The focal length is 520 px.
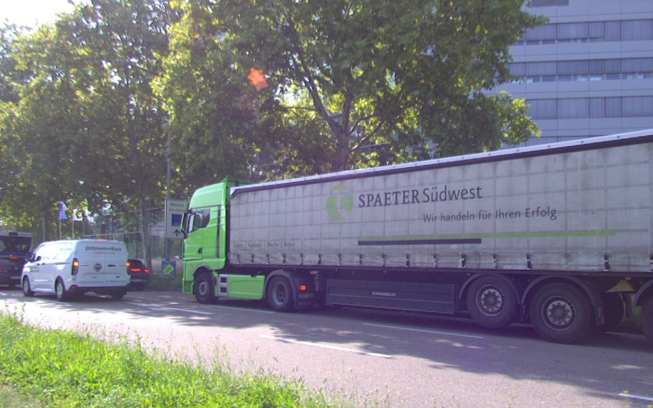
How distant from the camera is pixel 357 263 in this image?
11877mm

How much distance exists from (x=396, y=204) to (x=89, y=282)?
10370 mm

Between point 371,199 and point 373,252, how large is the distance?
3.96 ft

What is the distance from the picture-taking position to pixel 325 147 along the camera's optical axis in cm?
1910

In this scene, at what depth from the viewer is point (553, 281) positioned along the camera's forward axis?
9331 mm

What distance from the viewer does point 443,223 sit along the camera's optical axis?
10453mm

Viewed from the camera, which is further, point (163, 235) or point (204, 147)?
point (163, 235)

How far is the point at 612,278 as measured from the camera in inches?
339

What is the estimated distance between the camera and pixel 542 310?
1088 cm

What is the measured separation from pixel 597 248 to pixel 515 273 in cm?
150

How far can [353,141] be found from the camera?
19646 mm

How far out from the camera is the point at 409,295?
1087 cm

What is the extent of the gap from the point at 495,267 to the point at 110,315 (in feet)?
30.4

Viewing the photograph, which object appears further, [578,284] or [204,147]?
[204,147]

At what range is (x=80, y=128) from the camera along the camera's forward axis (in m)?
30.0

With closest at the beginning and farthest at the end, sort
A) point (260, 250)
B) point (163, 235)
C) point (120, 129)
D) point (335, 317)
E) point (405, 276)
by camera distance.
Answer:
1. point (405, 276)
2. point (335, 317)
3. point (260, 250)
4. point (163, 235)
5. point (120, 129)

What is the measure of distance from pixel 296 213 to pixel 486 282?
5508mm

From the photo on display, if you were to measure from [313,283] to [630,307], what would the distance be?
24.2ft

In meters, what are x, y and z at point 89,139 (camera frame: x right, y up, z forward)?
(-11.30, 2.97, 25.34)

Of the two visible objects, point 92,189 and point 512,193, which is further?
point 92,189

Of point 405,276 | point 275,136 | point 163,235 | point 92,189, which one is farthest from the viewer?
point 92,189

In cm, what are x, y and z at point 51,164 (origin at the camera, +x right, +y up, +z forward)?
(-1372, 188, 2655)

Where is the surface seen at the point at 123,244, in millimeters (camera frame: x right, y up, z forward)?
(-6608, -1279, 17022)
